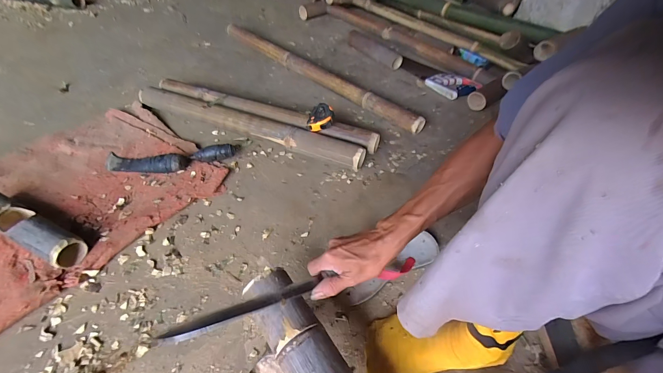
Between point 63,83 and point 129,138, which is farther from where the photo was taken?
point 63,83

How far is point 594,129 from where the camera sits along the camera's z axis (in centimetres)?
15.1

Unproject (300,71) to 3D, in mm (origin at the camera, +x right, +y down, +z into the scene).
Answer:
(-99, -364, 946)

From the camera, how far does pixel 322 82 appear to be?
35.81 inches

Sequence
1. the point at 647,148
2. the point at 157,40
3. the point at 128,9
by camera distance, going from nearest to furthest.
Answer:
the point at 647,148
the point at 157,40
the point at 128,9

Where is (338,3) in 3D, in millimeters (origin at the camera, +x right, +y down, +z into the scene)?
(28, -730, 1199)

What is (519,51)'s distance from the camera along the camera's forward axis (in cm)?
84.1

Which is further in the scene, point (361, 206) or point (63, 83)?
point (63, 83)

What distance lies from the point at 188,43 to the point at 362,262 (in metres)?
1.068

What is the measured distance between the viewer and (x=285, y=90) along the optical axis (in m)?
0.932

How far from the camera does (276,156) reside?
29.31 inches

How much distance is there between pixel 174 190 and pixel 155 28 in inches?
35.64

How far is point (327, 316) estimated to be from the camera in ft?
1.684

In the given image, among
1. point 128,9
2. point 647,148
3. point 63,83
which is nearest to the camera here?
point 647,148

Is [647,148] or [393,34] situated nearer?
[647,148]

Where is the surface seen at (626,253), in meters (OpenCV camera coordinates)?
(0.169, 0.038, 0.172)

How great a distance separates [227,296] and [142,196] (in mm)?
302

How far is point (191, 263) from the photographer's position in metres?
0.558

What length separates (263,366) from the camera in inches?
17.18

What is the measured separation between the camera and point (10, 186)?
2.086 feet

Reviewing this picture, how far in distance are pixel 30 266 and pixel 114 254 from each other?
0.423 feet

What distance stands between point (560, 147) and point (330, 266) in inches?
11.63

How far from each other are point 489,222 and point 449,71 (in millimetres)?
884
